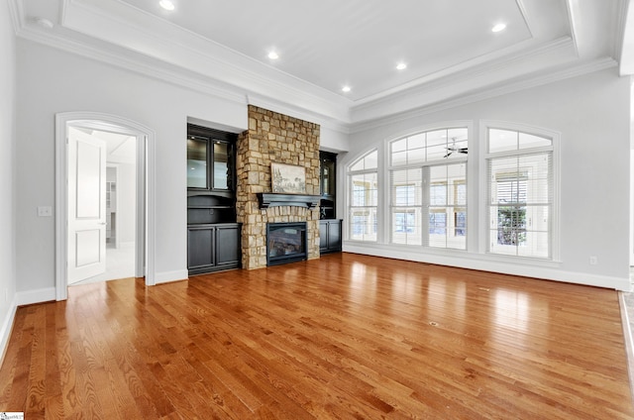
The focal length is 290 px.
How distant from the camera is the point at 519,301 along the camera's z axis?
3789 mm

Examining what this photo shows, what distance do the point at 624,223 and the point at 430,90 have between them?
12.7 ft

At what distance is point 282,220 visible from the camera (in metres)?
6.41

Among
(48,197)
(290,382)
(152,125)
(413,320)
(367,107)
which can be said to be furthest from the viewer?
(367,107)

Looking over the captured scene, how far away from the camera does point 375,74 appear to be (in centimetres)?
561

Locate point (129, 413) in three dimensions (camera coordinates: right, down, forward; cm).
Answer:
(-108, 117, 169)

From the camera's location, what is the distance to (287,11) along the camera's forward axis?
380cm

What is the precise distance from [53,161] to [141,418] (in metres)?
3.62

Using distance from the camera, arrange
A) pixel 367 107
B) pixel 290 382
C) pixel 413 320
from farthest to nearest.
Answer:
pixel 367 107, pixel 413 320, pixel 290 382

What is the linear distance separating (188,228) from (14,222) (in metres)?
2.16

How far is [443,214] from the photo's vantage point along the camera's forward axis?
6328mm

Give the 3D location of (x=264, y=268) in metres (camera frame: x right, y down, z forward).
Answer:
(-1.03, 1.17, 5.85)

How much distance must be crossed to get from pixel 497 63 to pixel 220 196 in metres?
5.69

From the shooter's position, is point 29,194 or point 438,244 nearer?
point 29,194

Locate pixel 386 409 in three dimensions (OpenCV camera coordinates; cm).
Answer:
(41, 117, 172)

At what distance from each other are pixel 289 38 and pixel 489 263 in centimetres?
530

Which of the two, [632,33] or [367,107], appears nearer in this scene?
[632,33]

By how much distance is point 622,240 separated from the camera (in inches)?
173

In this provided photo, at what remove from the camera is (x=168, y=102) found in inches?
188

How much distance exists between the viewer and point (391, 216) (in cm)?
720

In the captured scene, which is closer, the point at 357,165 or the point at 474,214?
the point at 474,214

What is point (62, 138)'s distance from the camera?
3797 mm

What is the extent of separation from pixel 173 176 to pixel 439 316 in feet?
14.4
